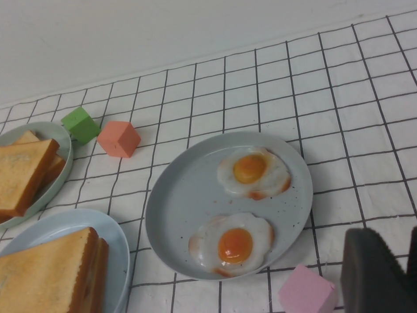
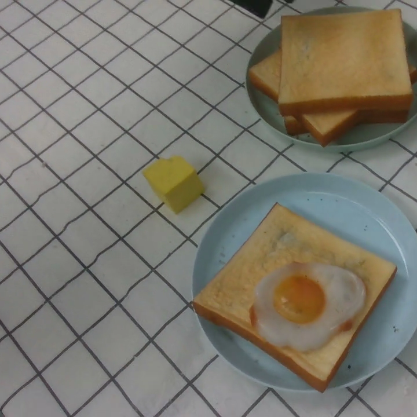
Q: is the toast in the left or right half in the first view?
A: Left
